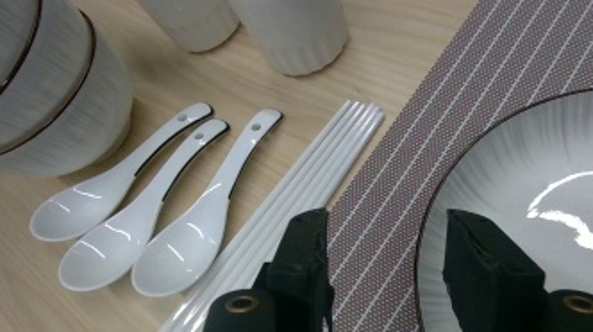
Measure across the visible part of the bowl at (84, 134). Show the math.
Actual size ~ 8.9 cm
Edge pixels: (27, 174), (120, 59)
Size in the image = sqrt((120 - 27)**2 + (174 - 59)**2) = 148 px
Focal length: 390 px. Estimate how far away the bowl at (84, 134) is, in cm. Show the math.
Distance = focal length * actual size / size in the image = 390 * 8.9 / 148 = 23.5 cm
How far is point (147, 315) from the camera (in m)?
0.23
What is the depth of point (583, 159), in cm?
19.2
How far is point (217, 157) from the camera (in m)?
0.26
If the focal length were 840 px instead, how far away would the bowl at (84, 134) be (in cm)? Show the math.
Distance = focal length * actual size / size in the image = 840 * 8.9 / 148 = 50.5 cm
